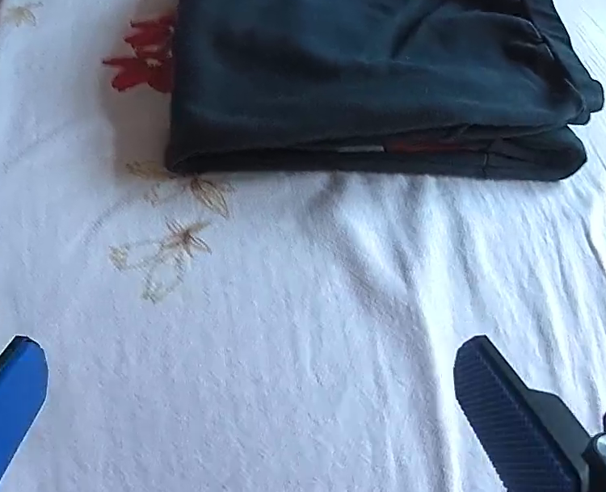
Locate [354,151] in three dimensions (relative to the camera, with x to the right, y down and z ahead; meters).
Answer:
(0.030, -0.054, 0.283)

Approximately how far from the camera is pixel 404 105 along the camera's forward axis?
10.16 inches

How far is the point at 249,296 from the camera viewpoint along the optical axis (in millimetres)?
235

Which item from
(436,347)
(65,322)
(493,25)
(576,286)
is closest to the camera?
(65,322)

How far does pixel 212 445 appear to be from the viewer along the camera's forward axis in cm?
19.5

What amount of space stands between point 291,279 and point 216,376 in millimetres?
61

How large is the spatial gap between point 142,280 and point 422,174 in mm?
177

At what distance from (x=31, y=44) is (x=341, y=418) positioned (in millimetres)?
314

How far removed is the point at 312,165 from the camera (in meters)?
0.278

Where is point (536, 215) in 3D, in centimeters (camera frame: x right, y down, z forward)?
(15.5, -1.8, 30.5)

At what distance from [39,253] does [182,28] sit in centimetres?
15.8

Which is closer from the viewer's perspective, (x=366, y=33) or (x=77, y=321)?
(x=77, y=321)

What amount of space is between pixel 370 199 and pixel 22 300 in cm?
19.1

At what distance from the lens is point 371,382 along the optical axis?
22.5 centimetres

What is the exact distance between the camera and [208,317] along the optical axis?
0.225 metres

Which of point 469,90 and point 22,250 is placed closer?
point 22,250

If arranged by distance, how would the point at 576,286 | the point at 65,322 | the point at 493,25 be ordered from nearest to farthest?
1. the point at 65,322
2. the point at 576,286
3. the point at 493,25

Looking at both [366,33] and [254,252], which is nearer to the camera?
[254,252]

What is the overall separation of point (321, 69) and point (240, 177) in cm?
7.6

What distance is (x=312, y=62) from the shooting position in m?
0.269

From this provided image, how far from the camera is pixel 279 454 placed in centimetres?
19.9

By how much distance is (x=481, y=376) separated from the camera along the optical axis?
0.335 ft

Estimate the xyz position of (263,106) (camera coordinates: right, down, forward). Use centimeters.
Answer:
(-2.0, -7.3, 25.3)
